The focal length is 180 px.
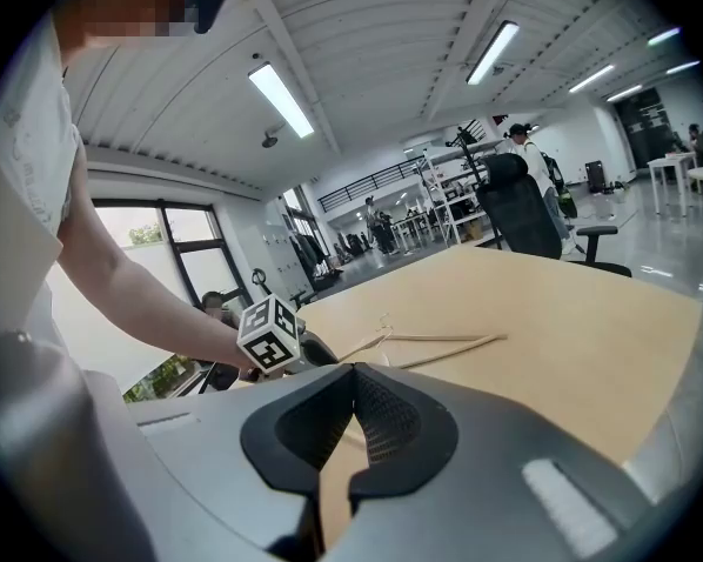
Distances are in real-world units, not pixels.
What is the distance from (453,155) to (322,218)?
3.201m

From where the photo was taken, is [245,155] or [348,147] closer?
[245,155]

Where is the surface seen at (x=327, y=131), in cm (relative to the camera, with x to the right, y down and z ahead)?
(-35.8, -216.5, 208.0)

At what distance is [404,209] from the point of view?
404.3 cm

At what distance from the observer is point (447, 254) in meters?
0.815

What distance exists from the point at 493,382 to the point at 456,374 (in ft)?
0.176

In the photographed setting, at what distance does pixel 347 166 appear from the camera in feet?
12.662

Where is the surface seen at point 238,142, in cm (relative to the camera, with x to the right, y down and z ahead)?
(-150.4, -179.9, 172.3)

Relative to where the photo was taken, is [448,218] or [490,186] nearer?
[490,186]

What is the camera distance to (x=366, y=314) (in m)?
0.568

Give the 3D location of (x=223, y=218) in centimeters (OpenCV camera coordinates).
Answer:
(-200.8, -97.1, 234.8)

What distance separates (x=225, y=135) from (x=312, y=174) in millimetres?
1861

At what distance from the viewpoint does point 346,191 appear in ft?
13.289

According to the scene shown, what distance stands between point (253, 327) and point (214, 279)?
2645 millimetres

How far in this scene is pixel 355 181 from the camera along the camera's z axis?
3.961 metres

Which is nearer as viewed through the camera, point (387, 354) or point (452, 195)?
point (387, 354)

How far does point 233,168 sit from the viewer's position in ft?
7.163

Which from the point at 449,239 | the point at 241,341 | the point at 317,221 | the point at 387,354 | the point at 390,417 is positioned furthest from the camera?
the point at 317,221

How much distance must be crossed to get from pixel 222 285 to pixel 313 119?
2624 millimetres

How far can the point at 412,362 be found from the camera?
28.2cm

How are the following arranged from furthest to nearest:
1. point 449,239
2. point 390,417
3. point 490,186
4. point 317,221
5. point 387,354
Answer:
1. point 317,221
2. point 449,239
3. point 490,186
4. point 387,354
5. point 390,417

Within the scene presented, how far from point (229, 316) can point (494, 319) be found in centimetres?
184.5

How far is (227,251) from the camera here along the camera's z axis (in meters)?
2.444
